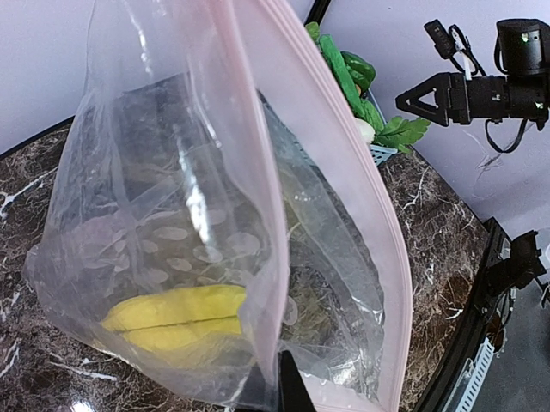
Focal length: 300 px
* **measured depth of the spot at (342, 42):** 70.4 centimeters
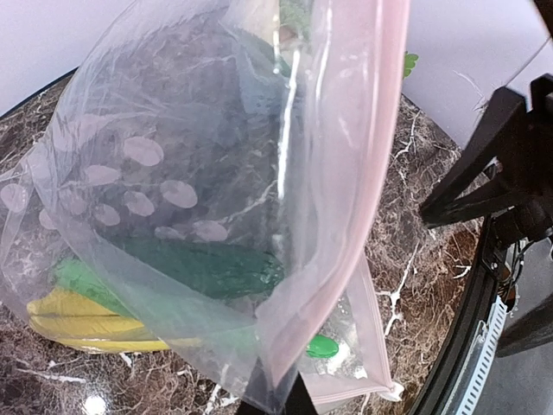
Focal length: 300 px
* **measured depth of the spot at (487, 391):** 31.9 centimeters
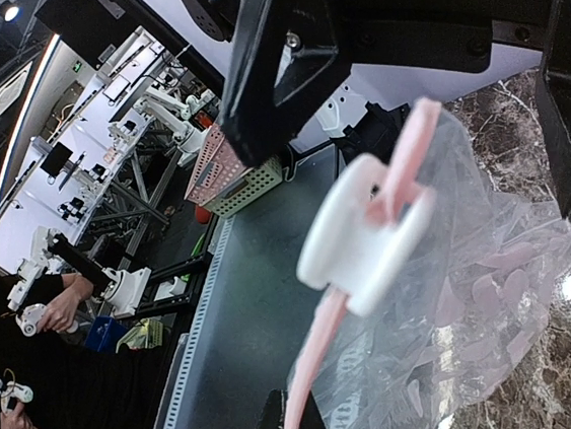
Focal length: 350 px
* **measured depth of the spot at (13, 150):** 367.7 centimeters
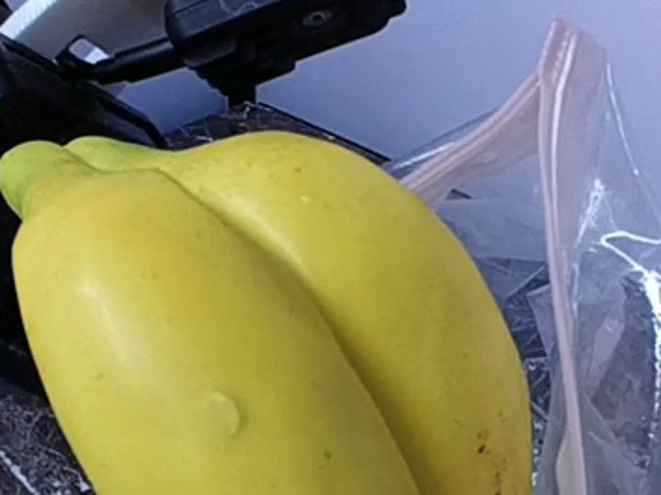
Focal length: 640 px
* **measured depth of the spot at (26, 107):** 11.4 centimeters
